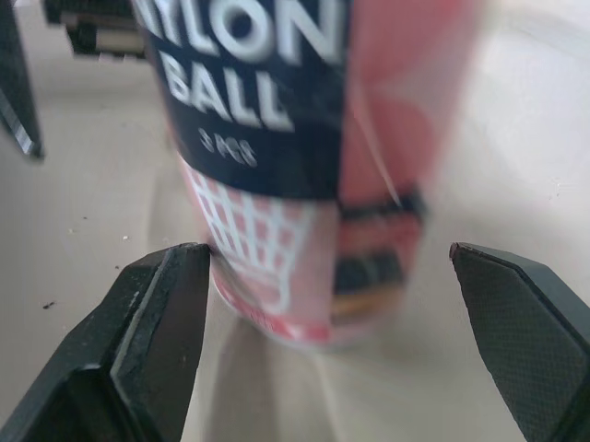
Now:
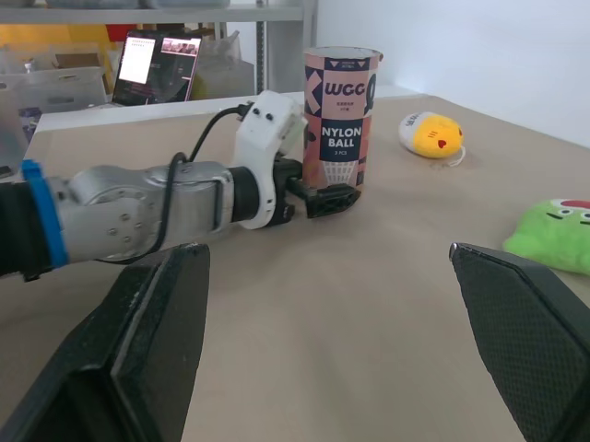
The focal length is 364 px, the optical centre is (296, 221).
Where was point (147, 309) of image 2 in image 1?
on the gripper
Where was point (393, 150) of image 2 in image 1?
out of view
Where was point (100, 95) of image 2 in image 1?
out of view
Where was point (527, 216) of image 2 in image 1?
out of view
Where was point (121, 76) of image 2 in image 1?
out of view
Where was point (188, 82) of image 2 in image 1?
out of view
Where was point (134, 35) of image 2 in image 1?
out of view
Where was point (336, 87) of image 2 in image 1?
out of view
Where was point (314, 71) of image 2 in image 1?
out of view
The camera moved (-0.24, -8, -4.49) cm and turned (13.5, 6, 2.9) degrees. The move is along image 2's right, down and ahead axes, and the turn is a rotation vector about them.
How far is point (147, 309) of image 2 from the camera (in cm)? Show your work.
Same point in image 1: it moves with the camera, so can't triangulate
Estimated depth ≈ 6.4 cm
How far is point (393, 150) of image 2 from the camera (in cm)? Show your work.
Same point in image 1: out of view, so can't triangulate
Estimated depth ≈ 52.4 cm
